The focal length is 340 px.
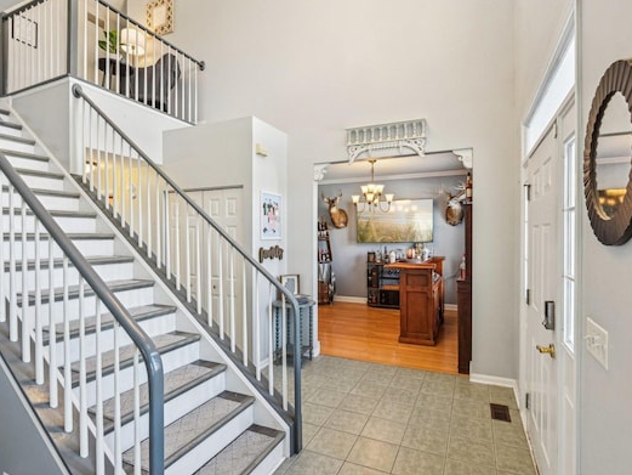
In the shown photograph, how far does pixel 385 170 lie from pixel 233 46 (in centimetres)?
321

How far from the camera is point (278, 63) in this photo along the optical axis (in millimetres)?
4377

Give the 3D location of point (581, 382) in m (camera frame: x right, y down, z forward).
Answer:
(0.98, 0.53, 1.23)

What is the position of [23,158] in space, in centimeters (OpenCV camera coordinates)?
(-267, -72, 313)

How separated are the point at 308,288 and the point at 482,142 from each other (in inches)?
99.8

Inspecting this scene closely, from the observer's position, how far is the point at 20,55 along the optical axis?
4241mm

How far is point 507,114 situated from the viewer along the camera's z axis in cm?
326

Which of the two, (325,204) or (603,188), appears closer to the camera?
(603,188)

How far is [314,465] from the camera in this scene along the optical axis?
2211 mm

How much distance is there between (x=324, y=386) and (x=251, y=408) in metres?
1.17

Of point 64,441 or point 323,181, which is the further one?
point 323,181

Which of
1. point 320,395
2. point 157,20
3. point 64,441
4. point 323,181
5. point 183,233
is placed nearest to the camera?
point 64,441

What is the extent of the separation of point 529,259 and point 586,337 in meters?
1.57

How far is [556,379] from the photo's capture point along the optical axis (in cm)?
170

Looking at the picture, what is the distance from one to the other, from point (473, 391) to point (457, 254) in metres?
3.72

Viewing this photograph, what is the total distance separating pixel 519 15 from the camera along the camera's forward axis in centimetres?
286

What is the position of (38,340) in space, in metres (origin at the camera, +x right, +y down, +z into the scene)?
(-1.19, 0.44, 1.49)

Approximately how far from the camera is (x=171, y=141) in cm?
421

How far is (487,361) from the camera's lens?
133 inches

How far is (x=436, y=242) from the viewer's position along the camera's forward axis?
6.66 m

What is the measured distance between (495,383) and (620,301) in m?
2.87

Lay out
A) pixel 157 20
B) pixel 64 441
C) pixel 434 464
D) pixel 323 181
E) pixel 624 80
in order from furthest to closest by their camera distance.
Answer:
pixel 323 181 > pixel 157 20 > pixel 434 464 > pixel 64 441 > pixel 624 80

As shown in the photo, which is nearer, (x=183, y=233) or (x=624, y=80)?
(x=624, y=80)
